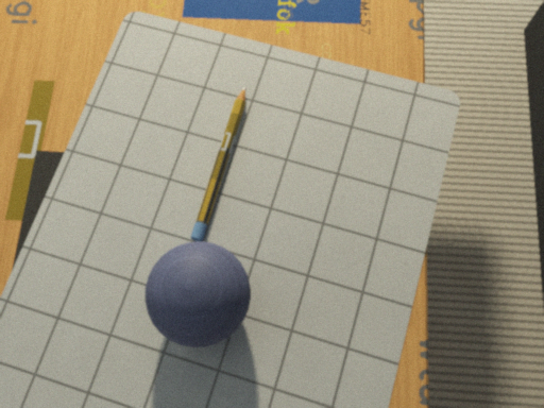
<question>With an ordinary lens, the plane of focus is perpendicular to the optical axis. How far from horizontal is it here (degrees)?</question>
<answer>17</answer>
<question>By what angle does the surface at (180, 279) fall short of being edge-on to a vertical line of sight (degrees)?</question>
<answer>78</answer>
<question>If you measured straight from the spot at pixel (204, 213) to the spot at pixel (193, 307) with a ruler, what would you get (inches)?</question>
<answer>4</answer>
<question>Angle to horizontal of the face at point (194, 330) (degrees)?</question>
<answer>49</answer>
